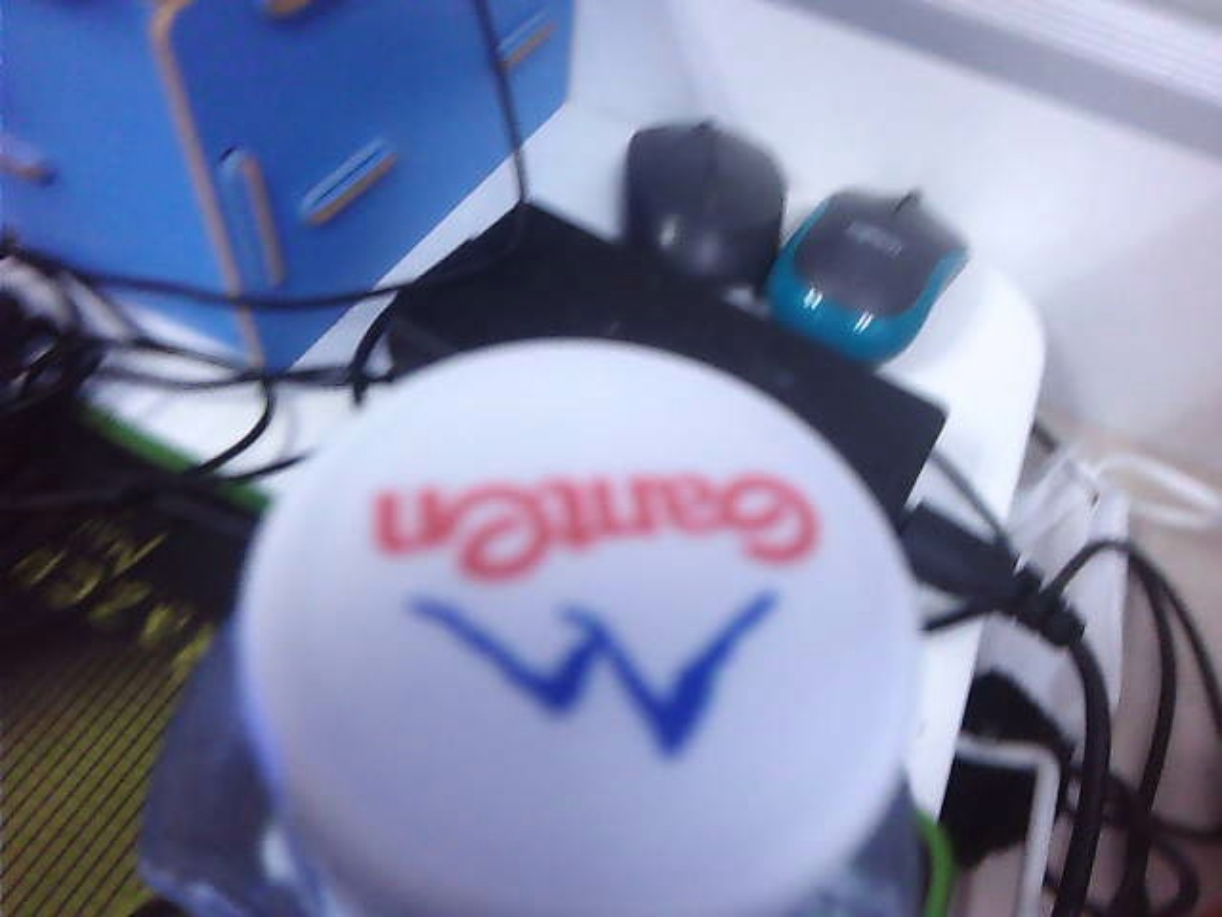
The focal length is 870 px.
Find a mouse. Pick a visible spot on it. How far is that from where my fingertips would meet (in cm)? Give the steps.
Where the fingertips would meet: pixel (540, 794), depth: about 9.6 cm
Mouse: pixel (867, 262), depth: about 29.8 cm
Ahead = object depth - fingertip depth = 29.8 - 9.6 = 20.2 cm
Right of the fingertips: about 9.3 cm
Down from the fingertips: about -10.3 cm
Distance = sqrt(ahead^2 + right^2 + down^2) = sqrt(20.2^2 + 9.3^2 + (-10.3)^2) = 24.5 cm
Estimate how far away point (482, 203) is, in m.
0.332
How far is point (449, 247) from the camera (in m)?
0.316
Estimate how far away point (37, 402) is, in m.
0.247
